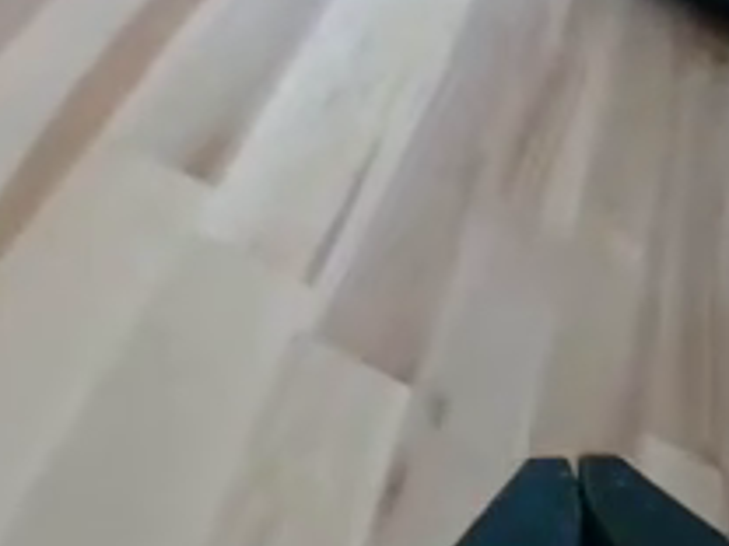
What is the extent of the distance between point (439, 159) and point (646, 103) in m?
0.150

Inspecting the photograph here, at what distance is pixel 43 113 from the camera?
0.404m

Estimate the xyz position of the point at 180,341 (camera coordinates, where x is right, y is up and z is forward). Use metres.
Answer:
(-0.056, -0.022, 0.363)

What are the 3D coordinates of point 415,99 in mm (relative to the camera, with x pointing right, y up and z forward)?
(23, 74, 494)

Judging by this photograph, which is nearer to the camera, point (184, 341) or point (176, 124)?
point (184, 341)

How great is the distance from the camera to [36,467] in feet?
1.038

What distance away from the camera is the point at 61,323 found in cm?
35.1

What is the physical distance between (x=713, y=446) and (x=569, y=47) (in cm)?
23.6

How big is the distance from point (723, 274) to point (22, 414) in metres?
0.310

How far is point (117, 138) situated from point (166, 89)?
0.036 m

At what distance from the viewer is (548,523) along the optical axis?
0.086m

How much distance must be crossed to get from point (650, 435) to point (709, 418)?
3.4 centimetres

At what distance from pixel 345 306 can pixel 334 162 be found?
73mm

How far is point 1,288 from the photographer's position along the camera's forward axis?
0.351m

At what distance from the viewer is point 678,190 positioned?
20.76 inches

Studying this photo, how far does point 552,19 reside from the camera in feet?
1.916

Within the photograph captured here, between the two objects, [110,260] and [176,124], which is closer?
[110,260]

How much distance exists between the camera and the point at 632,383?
1.404ft

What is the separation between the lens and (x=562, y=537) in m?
0.083

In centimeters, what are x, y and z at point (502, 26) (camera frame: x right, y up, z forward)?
(6.9, 12.1, 56.0)
